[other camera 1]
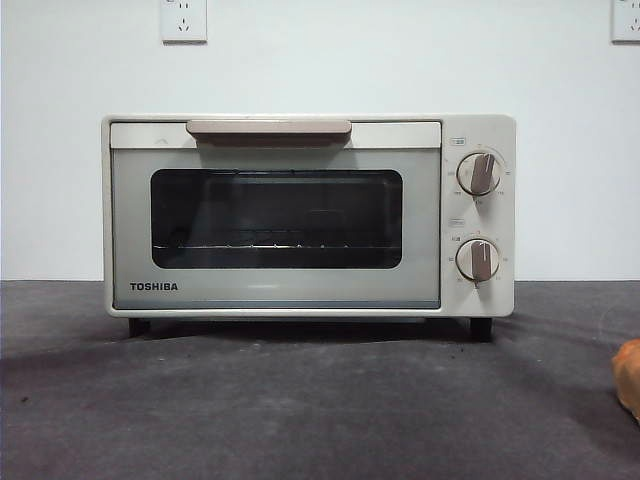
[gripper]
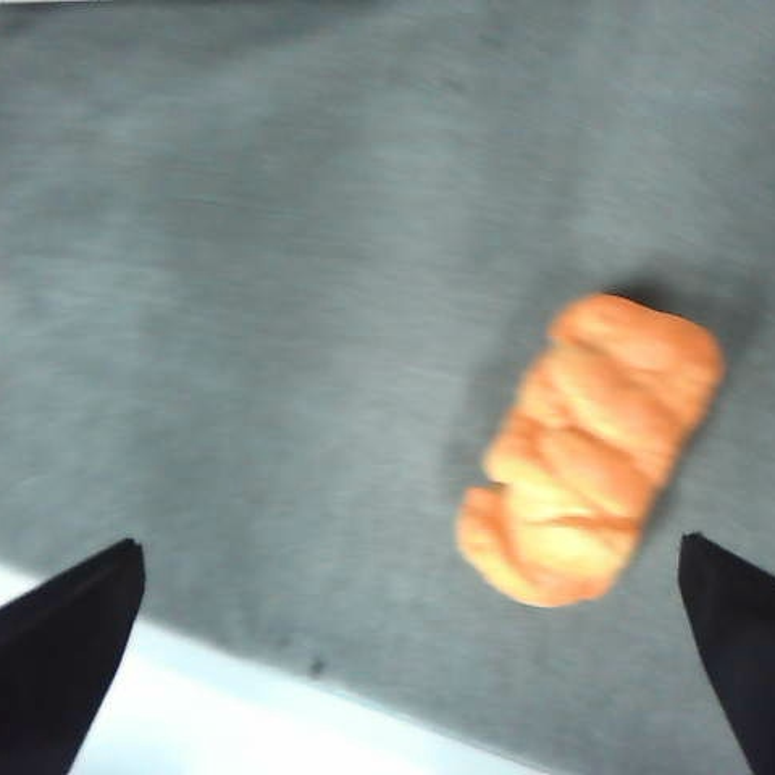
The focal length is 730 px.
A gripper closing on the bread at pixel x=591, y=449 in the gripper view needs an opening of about 0.056m.
